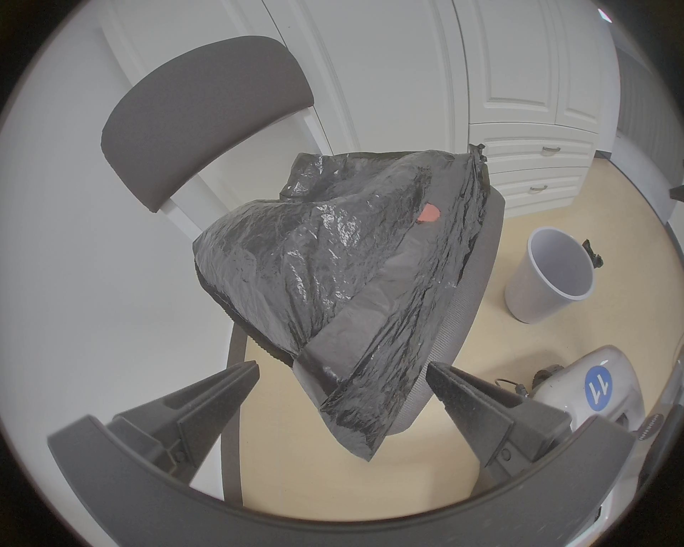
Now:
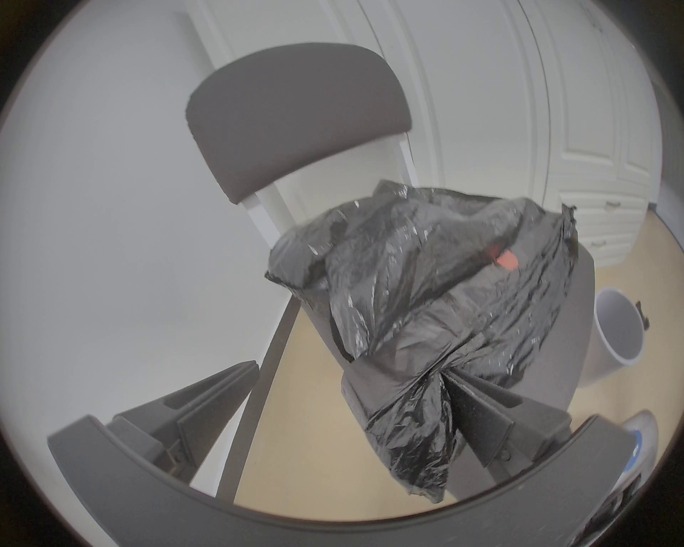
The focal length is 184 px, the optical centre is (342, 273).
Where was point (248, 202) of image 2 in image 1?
[166, 207]
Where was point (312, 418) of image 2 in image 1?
[284, 388]
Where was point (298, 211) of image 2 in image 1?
[228, 198]
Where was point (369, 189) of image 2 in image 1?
[290, 164]
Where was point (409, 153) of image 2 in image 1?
[317, 125]
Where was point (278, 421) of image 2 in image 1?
[256, 398]
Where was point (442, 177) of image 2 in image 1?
[357, 142]
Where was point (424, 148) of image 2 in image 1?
[333, 117]
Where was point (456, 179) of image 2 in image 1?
[371, 142]
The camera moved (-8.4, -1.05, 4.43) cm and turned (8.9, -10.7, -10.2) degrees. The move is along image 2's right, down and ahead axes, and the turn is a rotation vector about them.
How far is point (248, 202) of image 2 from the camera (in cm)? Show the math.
In image 1: (166, 207)
Lens distortion: too large to triangulate
Depth ≈ 24.1 cm
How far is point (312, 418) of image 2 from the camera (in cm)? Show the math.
In image 1: (284, 388)
Lens distortion: too large to triangulate
Depth ≈ 50.9 cm
